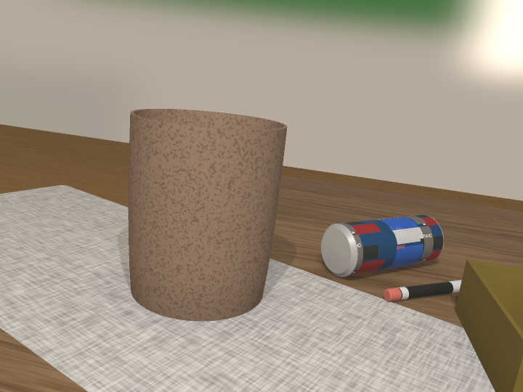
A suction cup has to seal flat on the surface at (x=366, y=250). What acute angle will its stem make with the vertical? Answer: 73°
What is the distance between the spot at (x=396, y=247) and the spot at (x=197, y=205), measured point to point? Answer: 23.1 centimetres
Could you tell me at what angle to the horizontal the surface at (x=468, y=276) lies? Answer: 90°
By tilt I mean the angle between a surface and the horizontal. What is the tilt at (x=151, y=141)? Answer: 90°
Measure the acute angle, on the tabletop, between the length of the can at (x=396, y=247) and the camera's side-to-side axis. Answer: 31°
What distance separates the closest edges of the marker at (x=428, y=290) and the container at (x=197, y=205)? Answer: 10.9 centimetres
